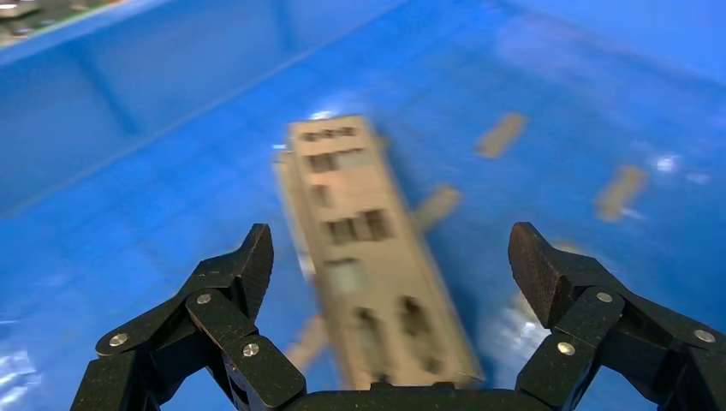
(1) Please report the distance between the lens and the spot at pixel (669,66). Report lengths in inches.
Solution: about 10.7 inches
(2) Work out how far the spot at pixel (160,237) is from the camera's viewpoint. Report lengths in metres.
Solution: about 0.192 metres
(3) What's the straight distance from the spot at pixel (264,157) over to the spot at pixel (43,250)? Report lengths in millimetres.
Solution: about 121 millimetres
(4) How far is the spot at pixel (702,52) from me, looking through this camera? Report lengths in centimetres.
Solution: about 25.7 centimetres
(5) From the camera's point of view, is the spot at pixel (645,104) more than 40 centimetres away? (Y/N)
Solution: N
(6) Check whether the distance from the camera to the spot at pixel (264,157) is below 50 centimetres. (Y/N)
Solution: Y
